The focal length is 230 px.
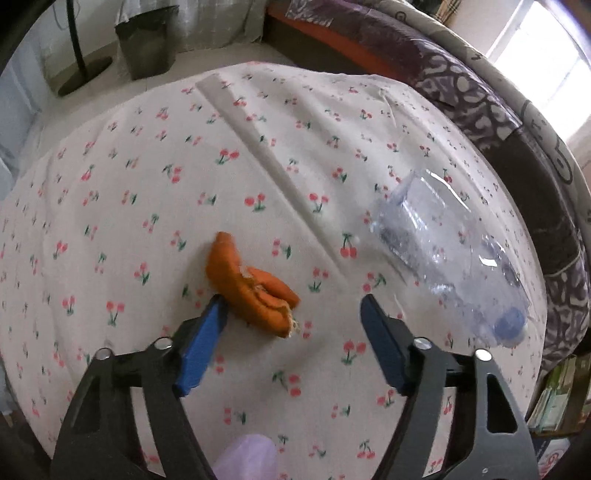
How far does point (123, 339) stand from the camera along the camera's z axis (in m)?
0.095

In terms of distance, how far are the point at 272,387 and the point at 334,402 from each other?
3.8cm

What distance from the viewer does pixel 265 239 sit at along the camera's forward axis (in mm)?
136

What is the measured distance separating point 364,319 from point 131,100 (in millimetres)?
289

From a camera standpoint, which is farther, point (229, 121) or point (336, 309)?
point (229, 121)

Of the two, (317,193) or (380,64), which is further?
(380,64)

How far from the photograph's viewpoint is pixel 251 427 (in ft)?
0.306

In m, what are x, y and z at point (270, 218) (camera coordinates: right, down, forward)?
(-0.016, -0.015, 0.142)

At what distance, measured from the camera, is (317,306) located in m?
0.128

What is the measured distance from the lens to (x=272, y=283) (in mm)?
113

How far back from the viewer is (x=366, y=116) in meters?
0.203

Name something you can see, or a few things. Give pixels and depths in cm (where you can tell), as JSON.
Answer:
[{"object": "cherry-print cloth", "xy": [148, 207], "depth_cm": 12.8}, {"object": "orange peel", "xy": [246, 286], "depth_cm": 10.5}, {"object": "crushed clear plastic bottle", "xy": [451, 251]}]

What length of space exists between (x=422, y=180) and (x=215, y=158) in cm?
18.2

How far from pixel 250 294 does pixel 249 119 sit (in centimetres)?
14.2

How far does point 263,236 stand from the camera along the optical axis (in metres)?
0.137

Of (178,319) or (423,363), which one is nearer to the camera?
(423,363)

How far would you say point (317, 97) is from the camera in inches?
7.67

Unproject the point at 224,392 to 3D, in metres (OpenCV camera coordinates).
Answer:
(-0.038, 0.081, 0.099)
